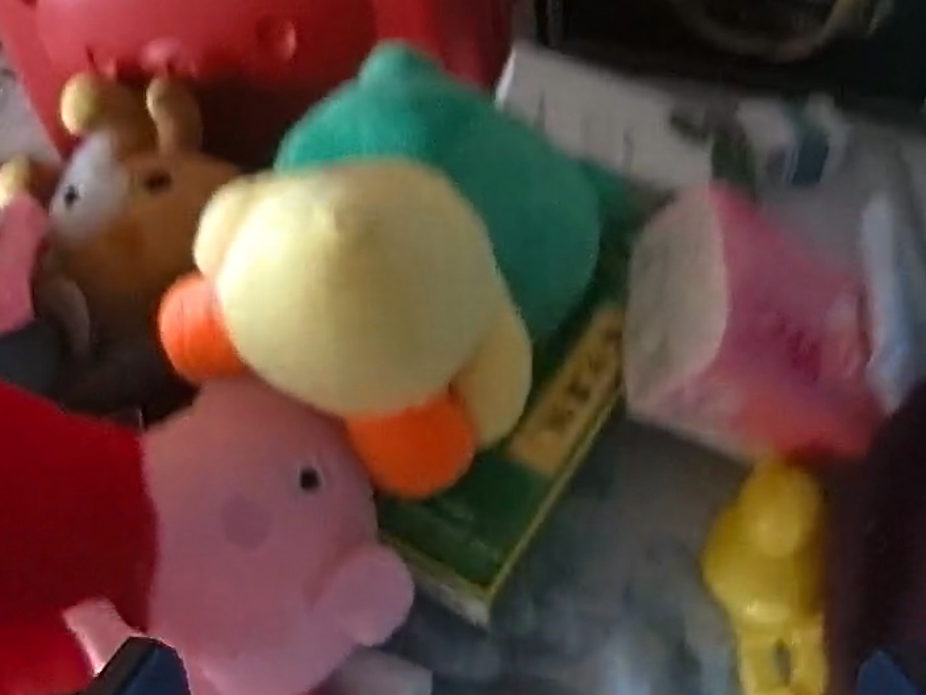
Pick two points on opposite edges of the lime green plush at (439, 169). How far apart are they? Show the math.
Physical size: about 12.0 cm
Edges: (329, 95), (593, 274)
Size in the image = sqrt((593 - 329)^2 + (274 - 95)^2) = 319 px
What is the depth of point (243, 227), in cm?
21.5
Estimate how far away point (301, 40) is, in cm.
34.8
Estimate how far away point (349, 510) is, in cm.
23.5
